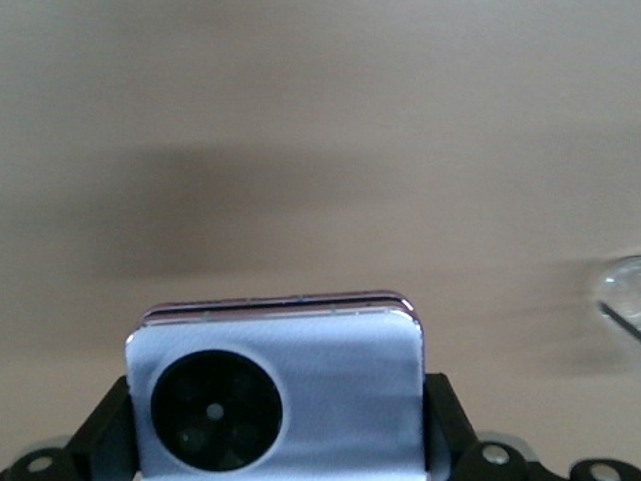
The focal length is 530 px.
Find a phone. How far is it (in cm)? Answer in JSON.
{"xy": [277, 406], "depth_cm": 12.9}
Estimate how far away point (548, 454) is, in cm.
44.0
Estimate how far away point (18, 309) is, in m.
0.386
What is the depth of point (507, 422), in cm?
42.6
